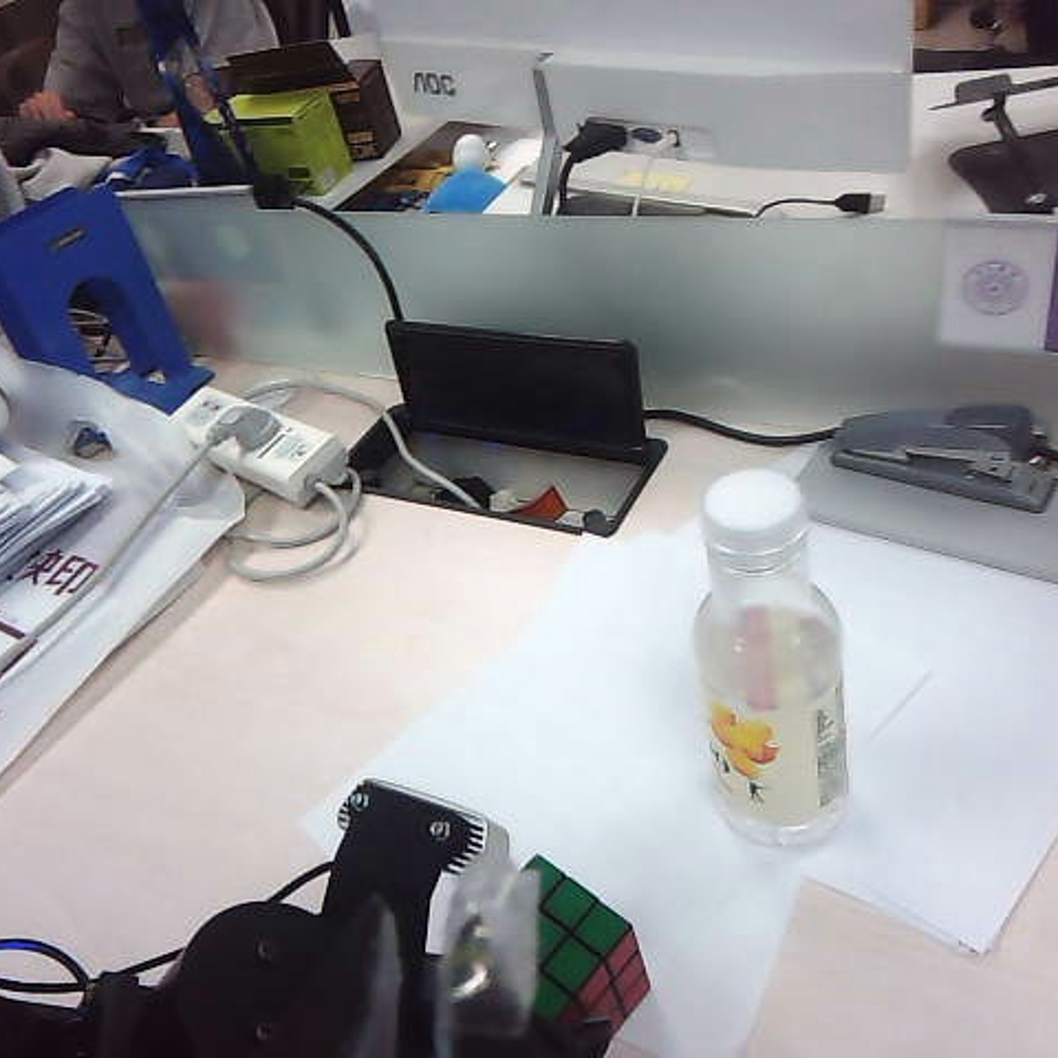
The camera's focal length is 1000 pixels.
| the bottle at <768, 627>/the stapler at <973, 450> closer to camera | bottle |
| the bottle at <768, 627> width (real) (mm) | 59 |
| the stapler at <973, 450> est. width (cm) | 5.2 |
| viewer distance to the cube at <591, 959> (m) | 0.416 |
